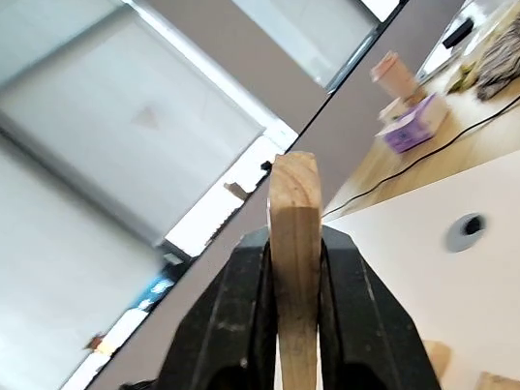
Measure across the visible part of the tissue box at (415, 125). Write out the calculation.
True size ≈ 8.4 cm
Opposite edges: (406, 112), (425, 139)
Size in pixels = √((425 − 406)² + (139 − 112)²) = 33 px
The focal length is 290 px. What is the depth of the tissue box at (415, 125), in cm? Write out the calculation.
Distance = focal length × true size ÷ size in pixels = 290 × 8.4 ÷ 33 = 73.8 cm
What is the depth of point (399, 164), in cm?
74.4
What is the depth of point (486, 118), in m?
0.54
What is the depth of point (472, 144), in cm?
52.1
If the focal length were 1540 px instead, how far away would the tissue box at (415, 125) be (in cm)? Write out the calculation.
Distance = focal length × true size ÷ size in pixels = 1540 × 8.4 ÷ 33 = 392.0 cm
